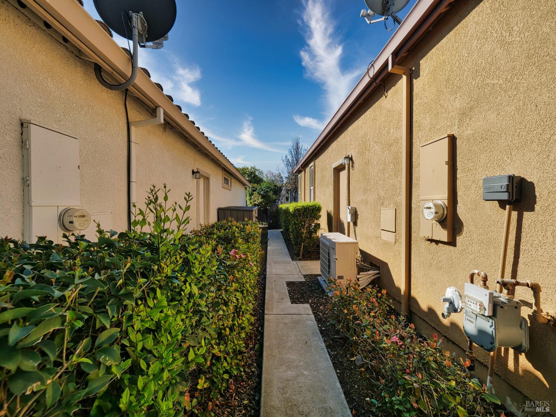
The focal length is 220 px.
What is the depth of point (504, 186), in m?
1.49
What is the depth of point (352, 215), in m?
4.22
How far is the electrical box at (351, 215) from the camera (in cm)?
427.5
